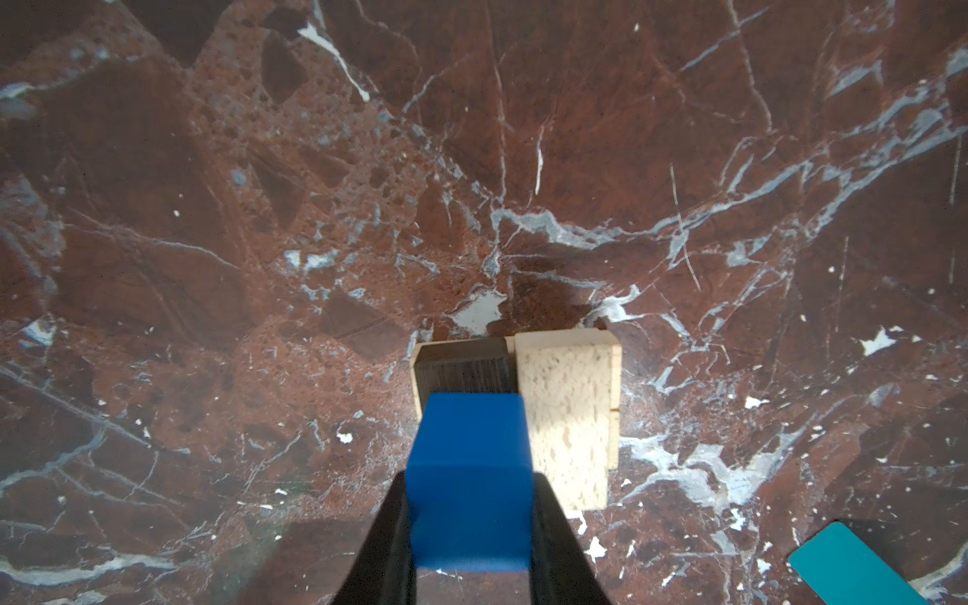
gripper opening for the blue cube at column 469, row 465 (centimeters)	3.0
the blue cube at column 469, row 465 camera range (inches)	3.1
